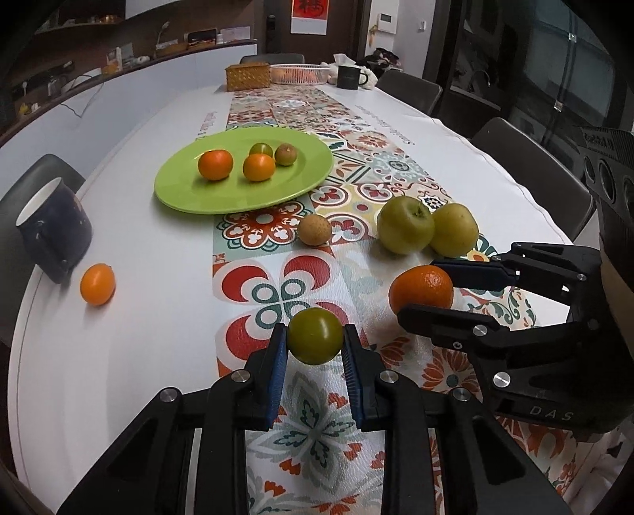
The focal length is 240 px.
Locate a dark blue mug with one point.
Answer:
[54,234]

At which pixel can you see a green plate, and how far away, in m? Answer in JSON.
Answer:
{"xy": [237, 194], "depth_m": 0.236}

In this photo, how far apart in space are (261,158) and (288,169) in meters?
0.04

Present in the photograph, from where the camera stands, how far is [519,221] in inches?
10.77

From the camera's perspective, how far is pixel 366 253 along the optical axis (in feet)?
0.67

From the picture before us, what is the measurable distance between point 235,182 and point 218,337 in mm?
176

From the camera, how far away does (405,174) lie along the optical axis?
0.30 meters

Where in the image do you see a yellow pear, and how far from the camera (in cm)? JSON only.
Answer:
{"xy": [454, 229], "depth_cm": 17.7}

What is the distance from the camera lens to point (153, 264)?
182mm

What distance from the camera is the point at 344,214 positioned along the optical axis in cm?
23.3

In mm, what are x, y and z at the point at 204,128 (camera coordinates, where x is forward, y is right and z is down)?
(391, -219, -280)

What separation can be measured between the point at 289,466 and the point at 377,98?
930mm

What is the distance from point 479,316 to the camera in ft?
0.30

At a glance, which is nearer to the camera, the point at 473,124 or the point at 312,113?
the point at 312,113

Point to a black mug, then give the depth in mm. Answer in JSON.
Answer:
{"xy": [349, 77], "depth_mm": 687}

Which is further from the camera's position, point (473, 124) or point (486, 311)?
point (473, 124)

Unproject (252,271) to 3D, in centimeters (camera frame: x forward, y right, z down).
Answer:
(18.4, -4.8, 0.2)

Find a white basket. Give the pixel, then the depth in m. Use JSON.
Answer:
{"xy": [299, 74], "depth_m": 0.692}

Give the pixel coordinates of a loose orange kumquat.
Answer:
(98, 283)

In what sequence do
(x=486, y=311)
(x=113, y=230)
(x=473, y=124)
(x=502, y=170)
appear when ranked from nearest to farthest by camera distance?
(x=486, y=311) → (x=113, y=230) → (x=502, y=170) → (x=473, y=124)

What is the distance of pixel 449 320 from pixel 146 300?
0.21 metres

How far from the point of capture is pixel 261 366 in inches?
3.46

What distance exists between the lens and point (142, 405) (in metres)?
0.11
